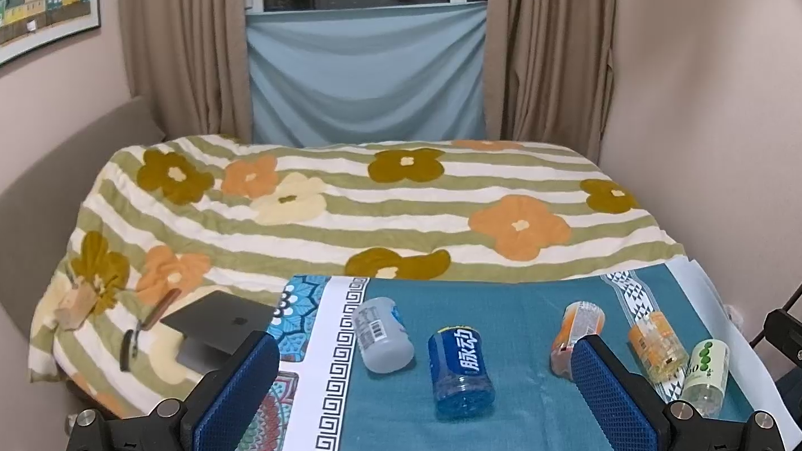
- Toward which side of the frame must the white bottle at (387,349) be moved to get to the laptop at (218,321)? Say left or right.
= left
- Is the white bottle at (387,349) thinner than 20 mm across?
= no
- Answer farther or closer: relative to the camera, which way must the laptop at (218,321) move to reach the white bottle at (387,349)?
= closer
